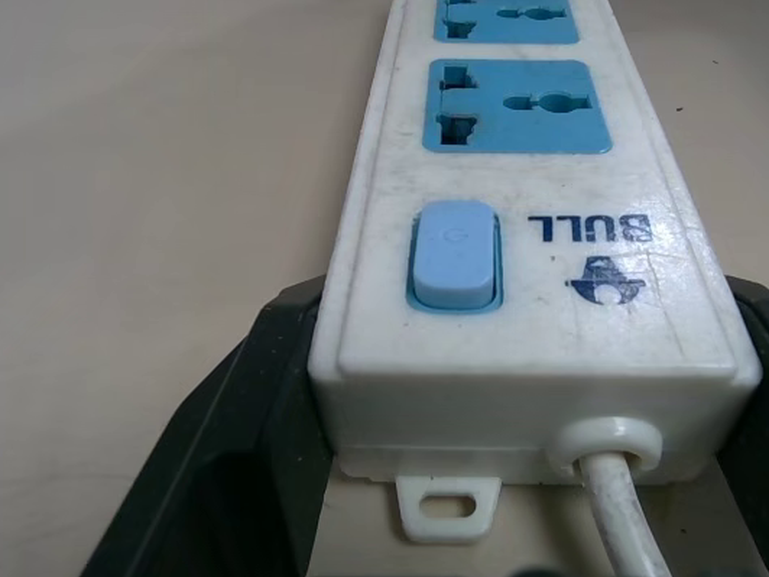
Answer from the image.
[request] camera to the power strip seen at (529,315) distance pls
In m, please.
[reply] It's about 0.073 m away.
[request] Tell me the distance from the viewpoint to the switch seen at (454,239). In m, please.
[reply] Roughly 0.079 m from the viewpoint.
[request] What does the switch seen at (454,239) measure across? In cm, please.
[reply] 1.1 cm wide.
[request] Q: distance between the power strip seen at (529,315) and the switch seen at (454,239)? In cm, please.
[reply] I get 1.5 cm.
